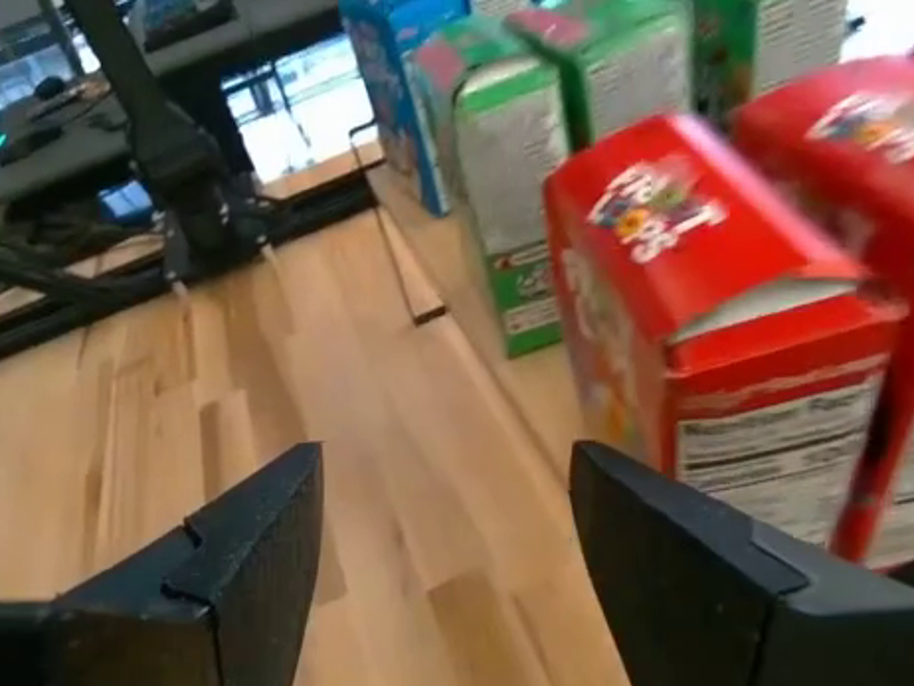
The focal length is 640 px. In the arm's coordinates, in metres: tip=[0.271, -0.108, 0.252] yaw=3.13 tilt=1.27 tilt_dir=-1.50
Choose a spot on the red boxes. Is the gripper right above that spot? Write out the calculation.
Red boxes: pixel (738, 337)
Going straight down, the gripper lands: below the picture
Gap right in the picture ≈ 0.050 m
Gap up in the picture ≈ 0.011 m
Picture right, in the arm's axes = (cos(yaw), sin(yaw)) = (cos(3.13), sin(3.13)) = (-1.000, 0.012)
Picture up, in the arm's axes = (-sin(yaw), cos(yaw)) = (-0.012, -1.000)
Move = gap right × picture right + gap up × picture up = 0.050 × (-1.000, 0.012) + 0.011 × (-0.012, -1.000) = (-0.050, -0.010) m
Target = tip + move = (0.271, -0.108) + (-0.050, -0.010) = (0.221, -0.118) m
Distance to move = √((-0.050)² + (-0.010)²) = 0.051 m
Lined up (within 0.02 m)? 0.051 ≥ 0.02, so no
